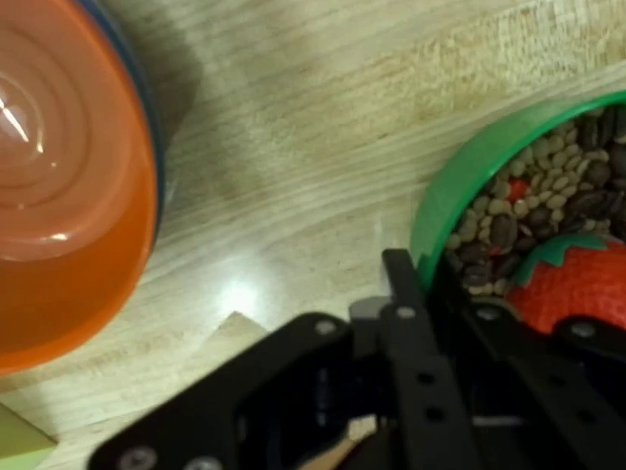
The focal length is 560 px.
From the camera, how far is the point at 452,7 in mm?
165

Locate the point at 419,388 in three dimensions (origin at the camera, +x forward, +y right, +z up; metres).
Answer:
(0.093, 0.018, -0.026)

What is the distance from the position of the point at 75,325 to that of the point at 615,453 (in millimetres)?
134

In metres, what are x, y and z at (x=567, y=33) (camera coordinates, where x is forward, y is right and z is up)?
(0.168, 0.077, 0.061)

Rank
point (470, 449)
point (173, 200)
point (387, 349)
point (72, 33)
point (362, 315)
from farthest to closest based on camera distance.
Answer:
point (173, 200), point (72, 33), point (362, 315), point (387, 349), point (470, 449)

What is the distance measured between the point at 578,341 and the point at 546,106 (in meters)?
0.08

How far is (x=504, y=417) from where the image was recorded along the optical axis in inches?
4.07

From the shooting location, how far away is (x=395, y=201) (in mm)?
193

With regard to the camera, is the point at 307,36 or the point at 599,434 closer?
the point at 599,434

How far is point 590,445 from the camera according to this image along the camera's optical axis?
80 mm

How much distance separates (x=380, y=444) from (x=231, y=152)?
0.12 metres

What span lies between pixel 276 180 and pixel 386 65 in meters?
0.05

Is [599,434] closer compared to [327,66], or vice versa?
[599,434]

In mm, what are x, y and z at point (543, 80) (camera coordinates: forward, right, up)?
(174, 73, 48)

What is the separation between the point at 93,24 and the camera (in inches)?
4.67

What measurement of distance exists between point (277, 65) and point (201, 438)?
11.9 centimetres

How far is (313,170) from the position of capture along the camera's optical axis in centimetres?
18.7

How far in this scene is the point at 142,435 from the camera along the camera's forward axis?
0.09 meters

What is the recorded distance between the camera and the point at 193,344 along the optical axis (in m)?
0.22

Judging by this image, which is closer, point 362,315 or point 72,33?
point 362,315

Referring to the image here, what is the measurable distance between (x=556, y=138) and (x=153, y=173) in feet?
0.39

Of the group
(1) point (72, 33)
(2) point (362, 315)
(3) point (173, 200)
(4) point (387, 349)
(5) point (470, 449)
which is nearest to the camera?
(5) point (470, 449)

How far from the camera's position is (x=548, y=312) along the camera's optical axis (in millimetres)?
161
